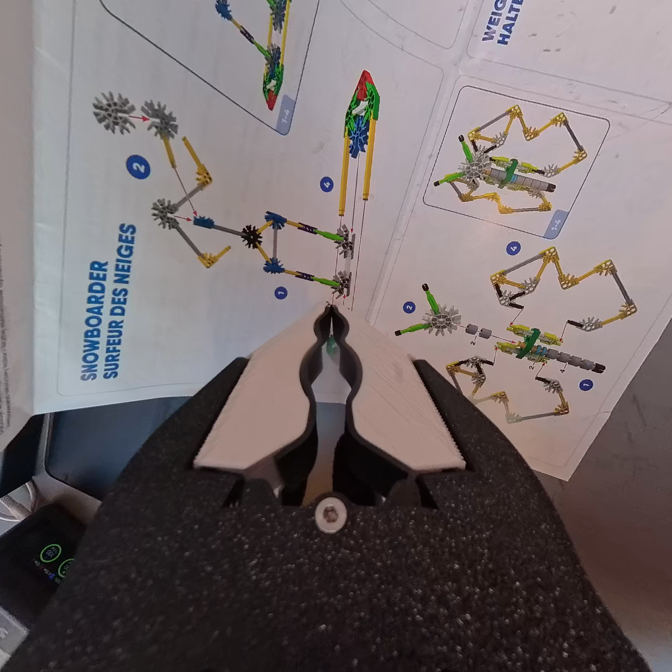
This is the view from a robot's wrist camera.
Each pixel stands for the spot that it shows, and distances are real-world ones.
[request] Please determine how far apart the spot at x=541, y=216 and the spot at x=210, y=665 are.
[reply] 0.192 m
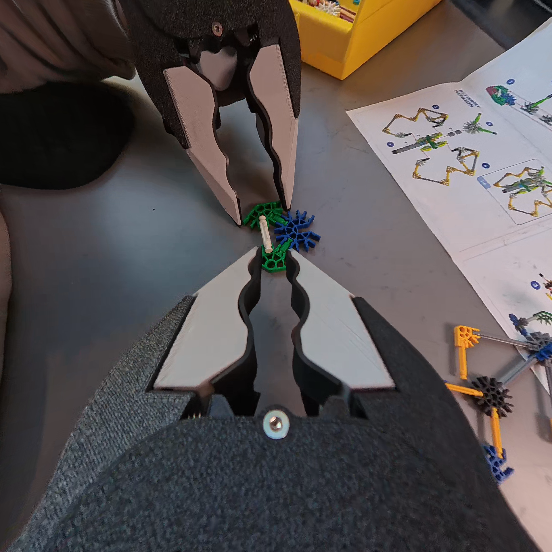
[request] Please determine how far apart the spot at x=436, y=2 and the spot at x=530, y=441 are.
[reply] 0.517 m
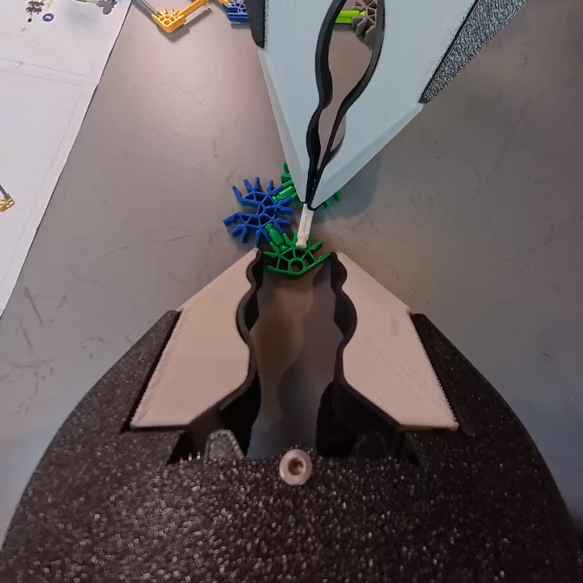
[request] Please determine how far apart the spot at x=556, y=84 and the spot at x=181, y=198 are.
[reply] 0.241 m
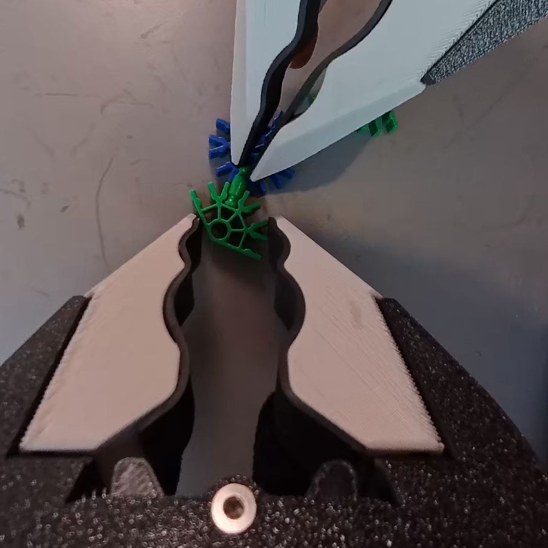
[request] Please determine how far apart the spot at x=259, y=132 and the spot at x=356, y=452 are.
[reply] 0.105 m
